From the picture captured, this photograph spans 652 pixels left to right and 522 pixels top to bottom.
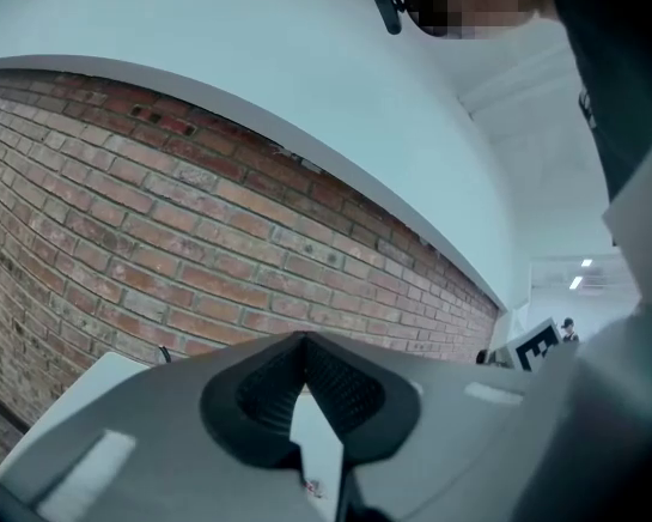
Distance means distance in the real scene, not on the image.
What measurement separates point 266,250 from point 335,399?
0.410 metres

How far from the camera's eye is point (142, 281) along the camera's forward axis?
0.296 meters

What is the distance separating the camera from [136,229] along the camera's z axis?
0.284m

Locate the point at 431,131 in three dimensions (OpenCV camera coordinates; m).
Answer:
(0.475, -0.551, 0.626)

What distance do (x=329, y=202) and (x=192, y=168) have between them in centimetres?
39.7

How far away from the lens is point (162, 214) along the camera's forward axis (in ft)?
1.032

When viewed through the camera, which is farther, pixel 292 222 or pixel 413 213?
pixel 413 213

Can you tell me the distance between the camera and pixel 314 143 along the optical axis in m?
0.376

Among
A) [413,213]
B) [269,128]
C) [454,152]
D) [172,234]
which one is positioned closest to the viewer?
[172,234]

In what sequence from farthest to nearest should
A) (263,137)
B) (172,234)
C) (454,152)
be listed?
(454,152), (263,137), (172,234)

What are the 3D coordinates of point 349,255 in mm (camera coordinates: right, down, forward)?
(77, -17, 579)

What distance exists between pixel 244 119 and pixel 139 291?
0.488m

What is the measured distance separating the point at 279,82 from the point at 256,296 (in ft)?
1.771

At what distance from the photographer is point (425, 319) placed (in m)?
0.816

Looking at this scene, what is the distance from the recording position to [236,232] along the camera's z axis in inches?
16.08

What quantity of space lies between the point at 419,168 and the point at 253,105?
54.9 cm

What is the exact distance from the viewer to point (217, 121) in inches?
14.09

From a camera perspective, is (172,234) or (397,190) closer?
(172,234)

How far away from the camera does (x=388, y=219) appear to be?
664mm

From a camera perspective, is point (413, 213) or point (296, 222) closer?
point (296, 222)

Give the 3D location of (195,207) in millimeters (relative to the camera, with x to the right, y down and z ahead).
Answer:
(-311, -125, 355)

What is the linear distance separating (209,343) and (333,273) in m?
0.390

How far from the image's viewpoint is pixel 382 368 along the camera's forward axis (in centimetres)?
6.7
